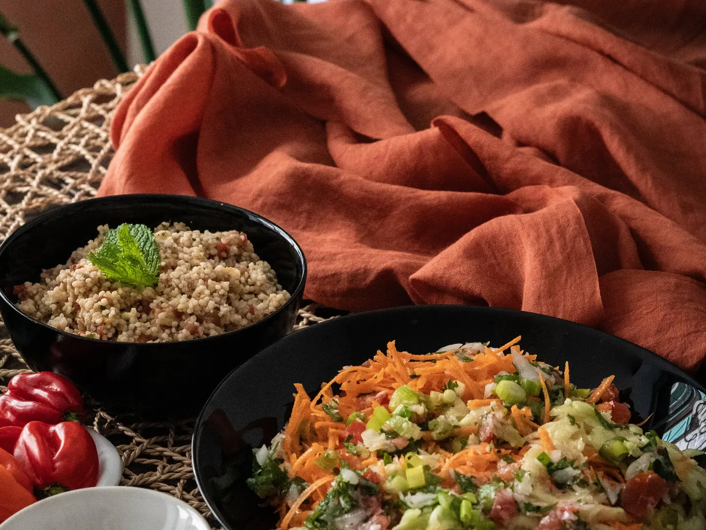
**camera to the rim of black bowl at (154, 196) distance pls
(A) 16.2 inches
(B) 28.4 inches**
B

**Between the mint leaf garnish at (129, 255) and the black ceramic bowl at (141, 362), how far is it?
(A) 1.1 inches
(B) 2.5 inches**
B

**What is the depth value of the black ceramic bowl at (141, 362)?
(A) 11.6 inches
(B) 2.8 inches
(C) 23.9 inches
(D) 5.7 inches**
C

**the camera and the mint leaf garnish less than 40 inches apart?
(A) No
(B) Yes**
B

**Camera-to-point (606, 133) range?
(A) 15.6 inches
(B) 8.0 inches
(C) 30.7 inches
(D) 4.1 inches**
C

